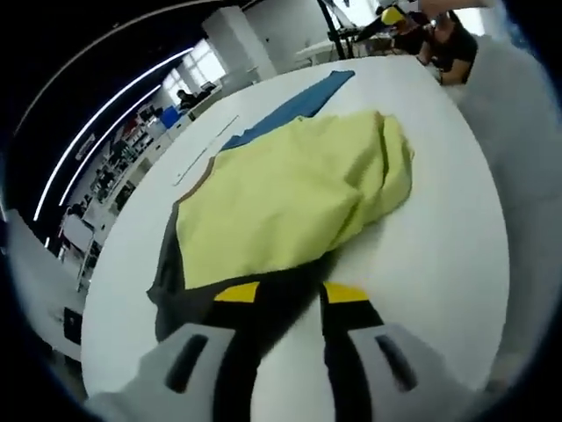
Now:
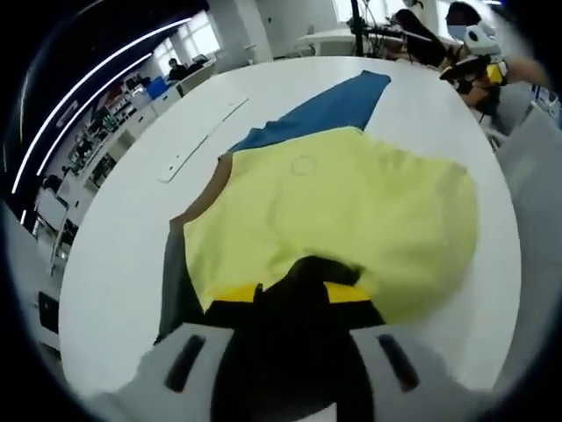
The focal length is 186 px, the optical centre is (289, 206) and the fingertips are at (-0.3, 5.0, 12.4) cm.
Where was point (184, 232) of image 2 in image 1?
[179, 210]
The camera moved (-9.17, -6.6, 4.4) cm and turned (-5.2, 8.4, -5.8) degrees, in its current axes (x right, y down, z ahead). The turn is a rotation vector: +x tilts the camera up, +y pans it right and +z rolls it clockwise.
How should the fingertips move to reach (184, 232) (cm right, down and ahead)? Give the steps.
Same point in image 1: (179, 210)
Lens distortion: too large to triangulate
Depth: about 18.6 cm
Right of the camera: about -12.0 cm
Down from the camera: about 3.0 cm
From the fingertips = (right, down, depth) - fingertips = (-12.0, 3.0, 18.6) - (-0.3, 5.0, 12.4) = (-11.7, -2.0, 6.2) cm
If I closed now, would that point be between the fingertips? no
